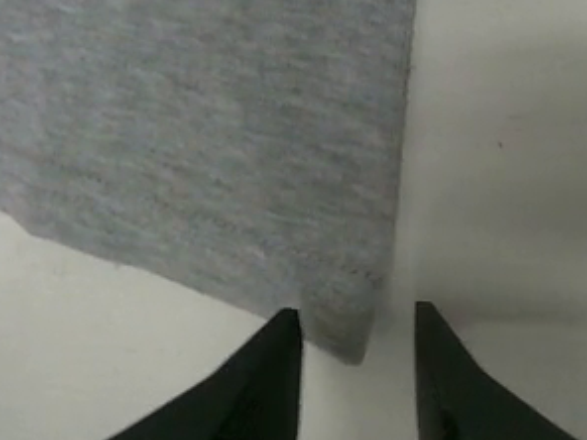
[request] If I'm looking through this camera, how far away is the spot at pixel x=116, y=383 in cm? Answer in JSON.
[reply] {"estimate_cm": 20.9}
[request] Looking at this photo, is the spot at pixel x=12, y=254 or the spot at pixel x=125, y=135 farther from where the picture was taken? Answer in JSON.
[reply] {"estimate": "spot at pixel x=12, y=254"}
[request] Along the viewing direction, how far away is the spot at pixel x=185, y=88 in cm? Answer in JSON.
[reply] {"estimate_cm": 16.3}
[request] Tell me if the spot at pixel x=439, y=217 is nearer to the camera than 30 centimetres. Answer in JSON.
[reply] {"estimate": true}
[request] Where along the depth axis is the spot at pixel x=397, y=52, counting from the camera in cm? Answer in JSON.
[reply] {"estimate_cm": 13.4}
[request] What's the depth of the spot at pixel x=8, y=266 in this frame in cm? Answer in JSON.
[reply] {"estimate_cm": 21.7}
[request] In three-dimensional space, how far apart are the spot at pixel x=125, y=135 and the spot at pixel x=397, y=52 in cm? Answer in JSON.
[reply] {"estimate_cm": 7.0}
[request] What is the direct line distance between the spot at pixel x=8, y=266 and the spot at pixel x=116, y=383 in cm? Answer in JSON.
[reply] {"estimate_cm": 4.3}
